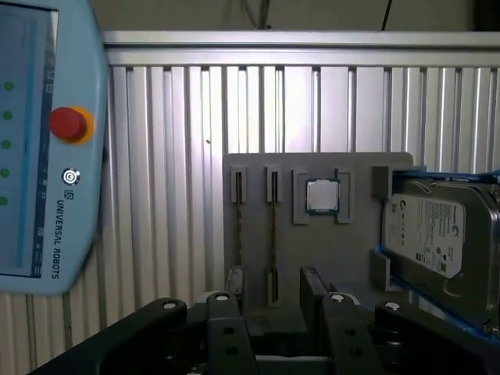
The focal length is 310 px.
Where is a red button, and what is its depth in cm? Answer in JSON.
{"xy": [68, 125], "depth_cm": 27.3}
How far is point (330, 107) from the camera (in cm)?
33.3
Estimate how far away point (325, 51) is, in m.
0.33
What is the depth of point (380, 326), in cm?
11.1
